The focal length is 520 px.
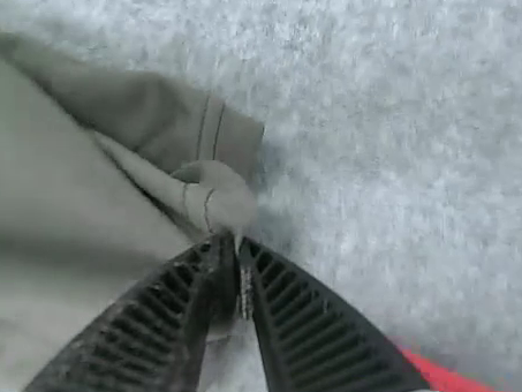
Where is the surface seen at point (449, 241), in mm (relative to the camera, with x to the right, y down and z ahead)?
(95, 23, 263)

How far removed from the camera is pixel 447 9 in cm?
24.1

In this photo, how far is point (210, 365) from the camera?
26.6 cm

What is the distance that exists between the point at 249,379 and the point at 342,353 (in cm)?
18.3

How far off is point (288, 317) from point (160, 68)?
16.0cm

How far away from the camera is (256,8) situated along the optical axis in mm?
234

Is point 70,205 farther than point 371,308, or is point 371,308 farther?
point 371,308

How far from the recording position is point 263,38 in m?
0.237

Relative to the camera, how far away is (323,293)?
0.110 meters

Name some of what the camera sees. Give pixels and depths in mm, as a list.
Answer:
- olive shirt (43,224): 214 mm

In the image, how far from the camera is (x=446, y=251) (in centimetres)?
26.4

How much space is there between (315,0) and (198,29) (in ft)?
0.178

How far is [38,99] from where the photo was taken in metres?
0.212

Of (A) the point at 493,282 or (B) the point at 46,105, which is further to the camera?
(A) the point at 493,282

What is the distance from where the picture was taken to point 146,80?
228 millimetres

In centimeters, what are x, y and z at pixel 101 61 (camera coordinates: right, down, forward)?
(-7.0, -6.0, 23.2)

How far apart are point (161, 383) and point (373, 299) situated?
0.629 feet
